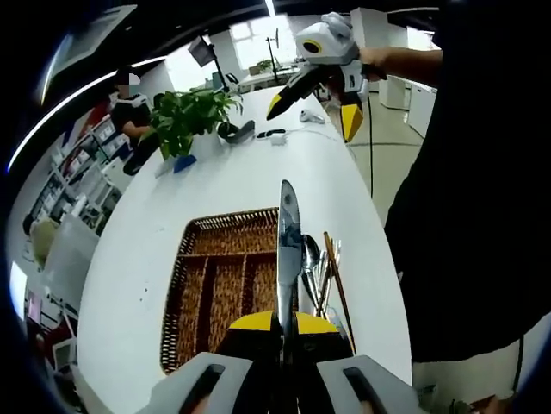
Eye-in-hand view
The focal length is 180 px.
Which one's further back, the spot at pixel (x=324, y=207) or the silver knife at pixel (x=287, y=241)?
The spot at pixel (x=324, y=207)
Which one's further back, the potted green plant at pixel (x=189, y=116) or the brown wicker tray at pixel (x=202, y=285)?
The potted green plant
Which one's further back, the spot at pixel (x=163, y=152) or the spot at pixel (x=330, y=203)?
The spot at pixel (x=163, y=152)
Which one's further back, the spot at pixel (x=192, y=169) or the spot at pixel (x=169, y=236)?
The spot at pixel (x=192, y=169)
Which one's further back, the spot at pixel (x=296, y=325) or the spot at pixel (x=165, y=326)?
The spot at pixel (x=165, y=326)
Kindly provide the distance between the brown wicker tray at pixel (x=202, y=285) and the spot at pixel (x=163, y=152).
534 mm
